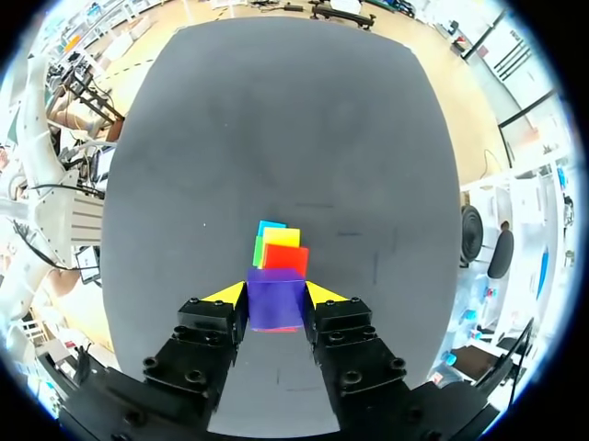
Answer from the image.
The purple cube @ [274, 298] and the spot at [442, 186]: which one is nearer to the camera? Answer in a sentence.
Comparing the purple cube @ [274, 298] and the spot at [442, 186], the smaller distance from the camera belongs to the purple cube @ [274, 298].
